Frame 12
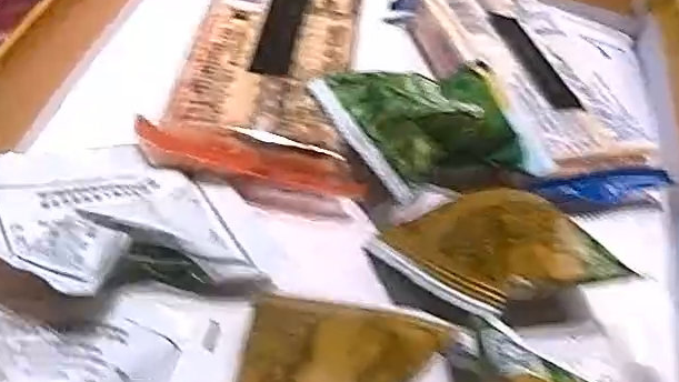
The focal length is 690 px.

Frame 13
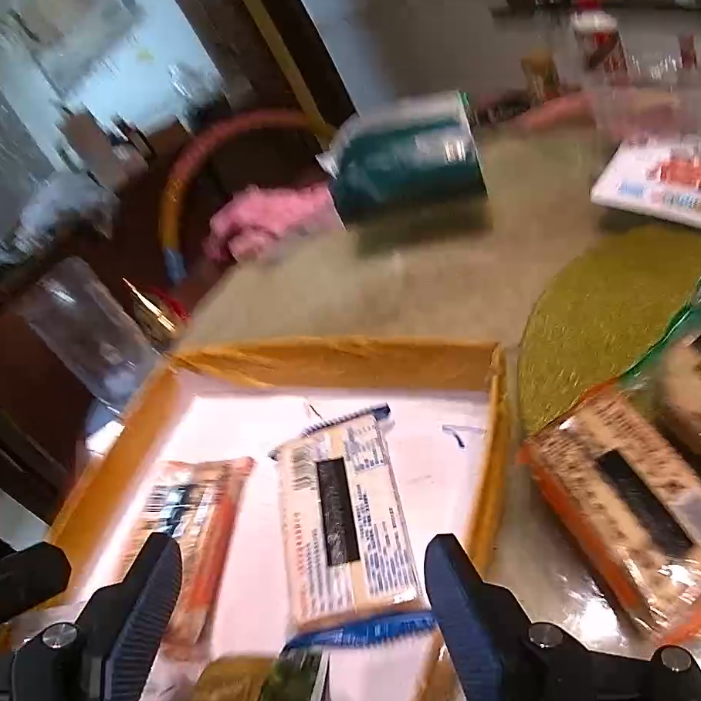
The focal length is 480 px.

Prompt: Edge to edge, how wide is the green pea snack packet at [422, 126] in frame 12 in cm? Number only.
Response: 4.8

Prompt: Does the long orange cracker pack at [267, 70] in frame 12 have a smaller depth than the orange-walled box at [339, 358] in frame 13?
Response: Yes

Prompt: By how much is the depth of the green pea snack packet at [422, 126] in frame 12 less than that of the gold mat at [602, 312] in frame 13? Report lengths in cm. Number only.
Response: 5.4

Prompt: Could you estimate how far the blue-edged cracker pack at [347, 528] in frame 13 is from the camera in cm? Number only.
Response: 19.9

